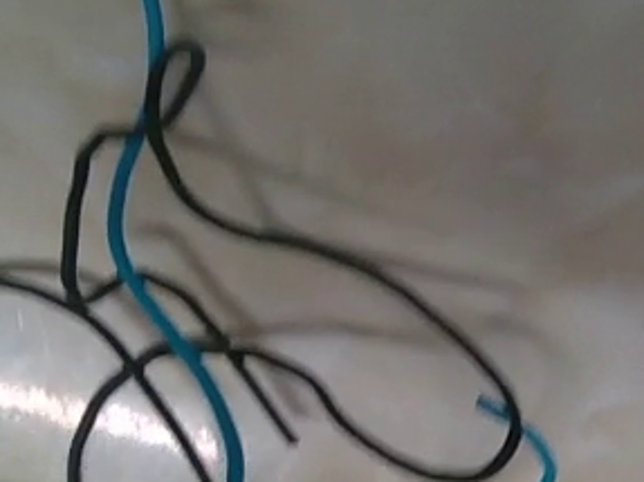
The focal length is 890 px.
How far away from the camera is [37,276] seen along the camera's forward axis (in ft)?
0.42

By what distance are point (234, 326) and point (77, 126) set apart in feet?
0.11

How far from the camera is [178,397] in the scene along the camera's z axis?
0.437 feet

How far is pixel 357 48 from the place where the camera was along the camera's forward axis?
0.12 metres

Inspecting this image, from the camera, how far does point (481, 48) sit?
12.2 cm

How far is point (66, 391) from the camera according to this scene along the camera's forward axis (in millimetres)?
132

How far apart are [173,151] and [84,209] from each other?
0.01 meters

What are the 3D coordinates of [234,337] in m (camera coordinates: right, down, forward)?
(-0.013, 0.014, 0.131)

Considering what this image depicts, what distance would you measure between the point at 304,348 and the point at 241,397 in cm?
1.2

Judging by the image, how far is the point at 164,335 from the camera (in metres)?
0.13

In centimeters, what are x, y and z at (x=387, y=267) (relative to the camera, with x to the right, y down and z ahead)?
(1.0, 0.4, 13.0)

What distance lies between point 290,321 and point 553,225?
4.1cm

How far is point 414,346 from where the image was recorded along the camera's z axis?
0.438 feet

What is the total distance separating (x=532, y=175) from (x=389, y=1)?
31 millimetres

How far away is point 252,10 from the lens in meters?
0.12

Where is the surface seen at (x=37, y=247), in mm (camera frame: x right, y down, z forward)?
(-39, 1, 126)

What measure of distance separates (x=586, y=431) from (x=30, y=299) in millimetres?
88

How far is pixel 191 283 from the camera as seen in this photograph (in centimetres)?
12.8
